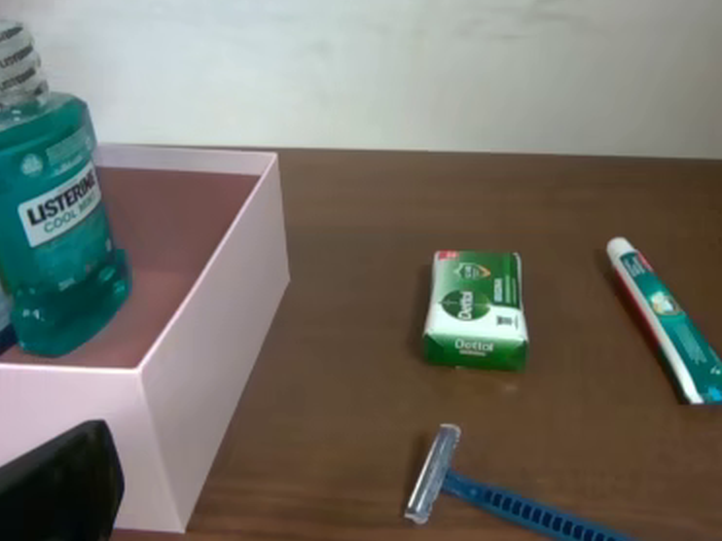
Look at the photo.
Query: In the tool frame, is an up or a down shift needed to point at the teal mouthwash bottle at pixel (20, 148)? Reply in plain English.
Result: It's down.
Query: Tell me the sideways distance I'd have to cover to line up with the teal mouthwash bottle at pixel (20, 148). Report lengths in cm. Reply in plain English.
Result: It's 19.5 centimetres left.
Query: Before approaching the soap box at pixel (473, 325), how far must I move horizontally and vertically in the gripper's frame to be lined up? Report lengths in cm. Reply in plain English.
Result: Move 2.7 centimetres right and 12.4 centimetres down.
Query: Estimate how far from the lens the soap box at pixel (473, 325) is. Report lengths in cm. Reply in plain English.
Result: The depth is 34.7 centimetres.
